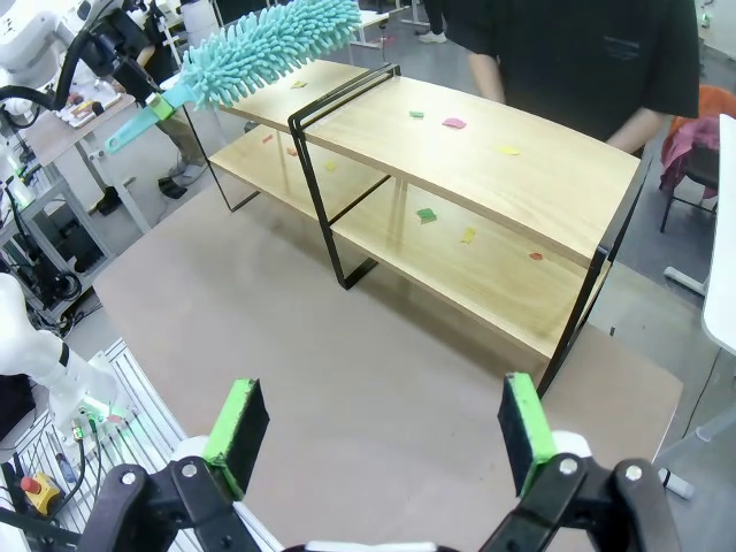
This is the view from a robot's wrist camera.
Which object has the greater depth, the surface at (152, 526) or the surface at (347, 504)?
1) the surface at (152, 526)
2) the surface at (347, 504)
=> 2
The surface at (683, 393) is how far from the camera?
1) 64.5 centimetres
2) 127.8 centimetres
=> 2
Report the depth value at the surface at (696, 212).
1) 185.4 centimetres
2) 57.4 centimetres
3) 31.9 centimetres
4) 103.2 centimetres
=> 1
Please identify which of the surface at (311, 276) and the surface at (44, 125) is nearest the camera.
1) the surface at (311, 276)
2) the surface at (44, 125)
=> 1
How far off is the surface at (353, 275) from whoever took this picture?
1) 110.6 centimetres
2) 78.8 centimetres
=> 2
